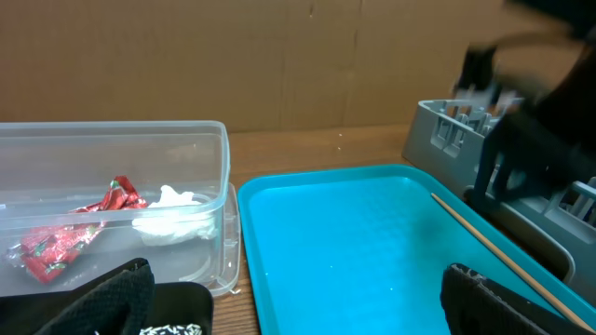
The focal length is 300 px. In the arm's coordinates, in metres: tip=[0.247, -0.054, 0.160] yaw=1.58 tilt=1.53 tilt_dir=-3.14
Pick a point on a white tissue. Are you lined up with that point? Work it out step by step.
White tissue: at (174, 229)
Spot straight below the gripper: below the picture
Offset right in the picture: about -0.094 m
Offset up in the picture: about 0.125 m
Picture right, in the arm's axes = (cos(yaw), sin(yaw)) = (cos(1.58), sin(1.58)) = (-0.009, 1.000)
Picture up, in the arm's axes = (-sin(yaw), cos(yaw)) = (-1.000, -0.009)
Move = offset right * picture right + offset up * picture up = -0.094 * (-0.009, 1.000) + 0.125 * (-1.000, -0.009) = (-0.124, -0.095) m
New position = tip + move = (0.247, -0.054) + (-0.124, -0.095) = (0.123, -0.149) m
Distance to move = sqrt((-0.124)^2 + (-0.095)^2) = 0.156 m
Lined up (within 0.02 m)? 0.156 >= 0.02, so no
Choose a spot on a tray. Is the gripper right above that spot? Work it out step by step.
Tray: at (355, 241)
Spot straight below the gripper: below the picture
Offset right in the picture: about 0.081 m
Offset up in the picture: about 0.206 m
Picture right, in the arm's axes = (cos(yaw), sin(yaw)) = (cos(1.58), sin(1.58)) = (-0.009, 1.000)
Picture up, in the arm's axes = (-sin(yaw), cos(yaw)) = (-1.000, -0.009)
Move = offset right * picture right + offset up * picture up = 0.081 * (-0.009, 1.000) + 0.206 * (-1.000, -0.009) = (-0.207, 0.079) m
New position = tip + move = (0.247, -0.054) + (-0.207, 0.079) = (0.040, 0.025) m
Distance to move = sqrt((-0.207)^2 + 0.079^2) = 0.222 m
Lined up (within 0.02 m)? 0.222 >= 0.02, so no
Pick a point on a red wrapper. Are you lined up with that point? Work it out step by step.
Red wrapper: at (52, 245)
Spot straight below the gripper: below the picture
Offset right in the picture: about -0.203 m
Offset up in the picture: about 0.128 m
Picture right, in the arm's axes = (cos(yaw), sin(yaw)) = (cos(1.58), sin(1.58)) = (-0.009, 1.000)
Picture up, in the arm's axes = (-sin(yaw), cos(yaw)) = (-1.000, -0.009)
Move = offset right * picture right + offset up * picture up = -0.203 * (-0.009, 1.000) + 0.128 * (-1.000, -0.009) = (-0.126, -0.204) m
New position = tip + move = (0.247, -0.054) + (-0.126, -0.204) = (0.121, -0.258) m
Distance to move = sqrt((-0.126)^2 + (-0.204)^2) = 0.240 m
Lined up (within 0.02 m)? 0.240 >= 0.02, so no
